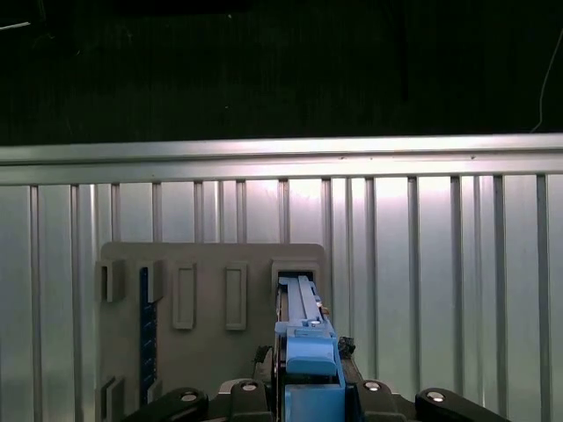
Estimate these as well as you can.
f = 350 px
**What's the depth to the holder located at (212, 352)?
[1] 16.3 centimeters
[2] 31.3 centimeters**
[2] 31.3 centimeters

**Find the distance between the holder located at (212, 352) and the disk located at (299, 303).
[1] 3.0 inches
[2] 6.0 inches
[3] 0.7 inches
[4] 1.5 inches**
[2] 6.0 inches

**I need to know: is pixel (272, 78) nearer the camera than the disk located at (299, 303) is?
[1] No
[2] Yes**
[1] No

